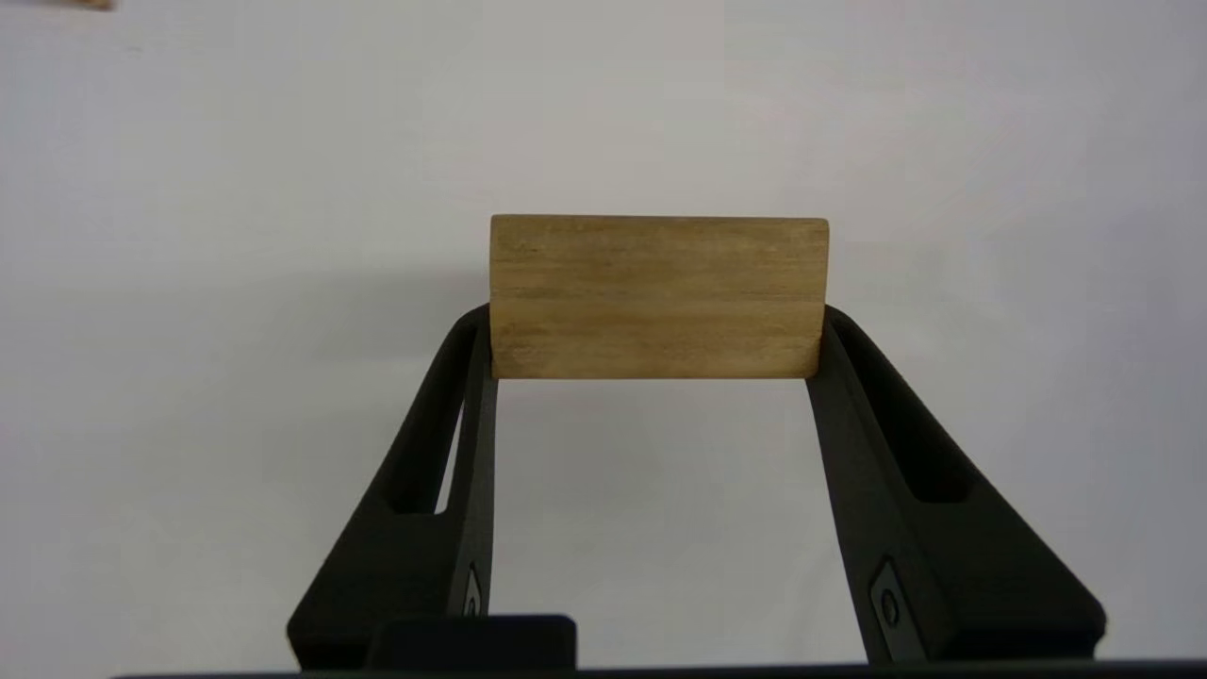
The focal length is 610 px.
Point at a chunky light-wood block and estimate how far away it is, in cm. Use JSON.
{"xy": [630, 295], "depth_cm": 11.4}
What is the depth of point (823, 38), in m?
0.220
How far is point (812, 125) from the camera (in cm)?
22.6
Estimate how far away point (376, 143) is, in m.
0.221
